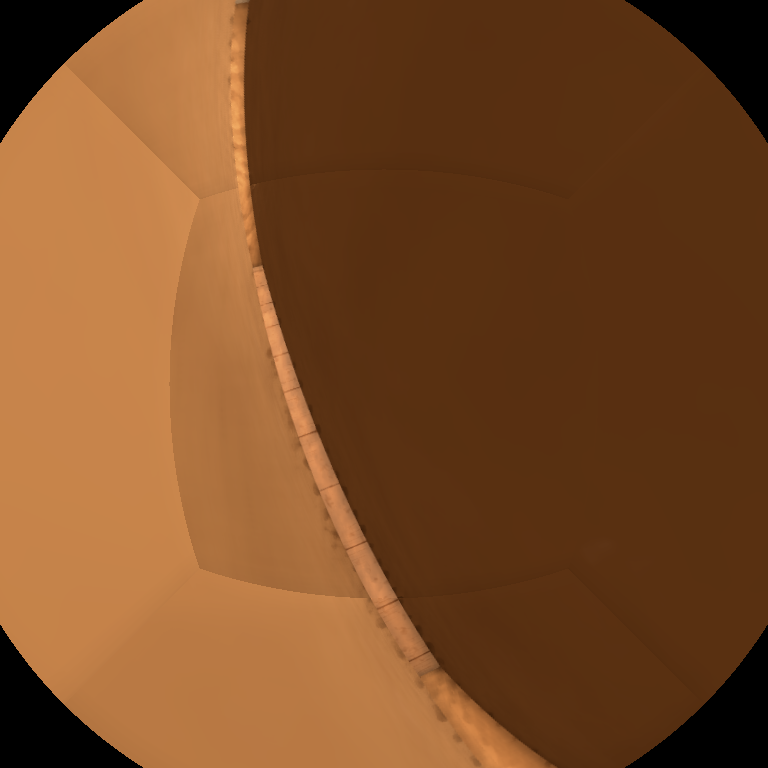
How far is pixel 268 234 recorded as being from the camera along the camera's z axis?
2.727 feet

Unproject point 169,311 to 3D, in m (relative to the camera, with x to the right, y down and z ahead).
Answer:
(-0.063, -0.021, 0.061)

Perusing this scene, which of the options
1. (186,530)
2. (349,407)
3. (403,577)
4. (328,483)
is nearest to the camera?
(186,530)

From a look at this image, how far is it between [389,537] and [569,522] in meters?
0.44

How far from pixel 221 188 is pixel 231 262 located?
0.411 feet

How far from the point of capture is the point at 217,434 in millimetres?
81

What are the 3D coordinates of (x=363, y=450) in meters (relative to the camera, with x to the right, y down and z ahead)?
(-0.029, 0.094, 0.378)

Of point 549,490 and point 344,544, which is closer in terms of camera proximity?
point 549,490

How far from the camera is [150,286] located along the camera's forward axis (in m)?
0.05

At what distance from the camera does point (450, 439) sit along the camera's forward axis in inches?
5.65

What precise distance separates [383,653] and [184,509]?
1.122 ft

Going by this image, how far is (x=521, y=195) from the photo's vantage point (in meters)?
0.06

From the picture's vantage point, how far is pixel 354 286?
0.666 feet

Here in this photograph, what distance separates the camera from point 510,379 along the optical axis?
9.0 centimetres

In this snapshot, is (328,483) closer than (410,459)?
No

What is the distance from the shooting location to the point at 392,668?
0.19 m

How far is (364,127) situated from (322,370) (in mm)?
416

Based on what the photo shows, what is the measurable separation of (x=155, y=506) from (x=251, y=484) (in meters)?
0.08

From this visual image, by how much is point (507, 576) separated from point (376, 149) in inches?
9.89

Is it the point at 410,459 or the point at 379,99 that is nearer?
the point at 379,99

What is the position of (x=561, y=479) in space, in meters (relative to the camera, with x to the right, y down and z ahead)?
(0.062, 0.033, 0.077)

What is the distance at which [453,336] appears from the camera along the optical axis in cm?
11.3

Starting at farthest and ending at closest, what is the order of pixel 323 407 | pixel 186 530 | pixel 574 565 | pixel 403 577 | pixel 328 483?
pixel 328 483 → pixel 323 407 → pixel 403 577 → pixel 574 565 → pixel 186 530
